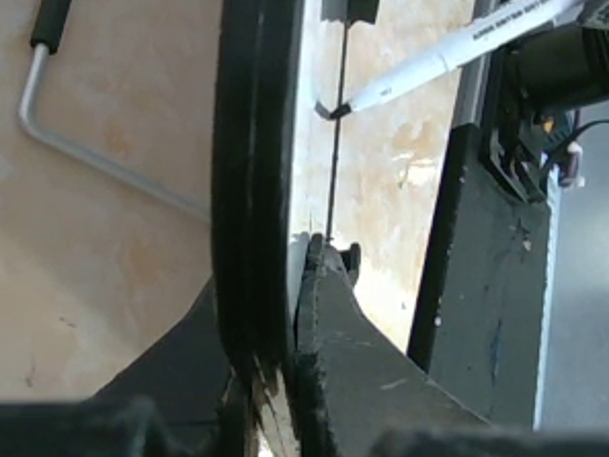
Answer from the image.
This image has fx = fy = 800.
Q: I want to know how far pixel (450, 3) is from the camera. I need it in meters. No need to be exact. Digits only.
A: 0.55
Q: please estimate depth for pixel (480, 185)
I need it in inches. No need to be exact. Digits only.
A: 21
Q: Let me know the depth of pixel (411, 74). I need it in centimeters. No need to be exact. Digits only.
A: 23
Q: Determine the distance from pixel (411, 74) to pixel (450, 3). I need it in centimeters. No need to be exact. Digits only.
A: 35
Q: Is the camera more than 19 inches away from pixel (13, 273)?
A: no
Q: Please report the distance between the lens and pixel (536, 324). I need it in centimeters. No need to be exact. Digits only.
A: 55
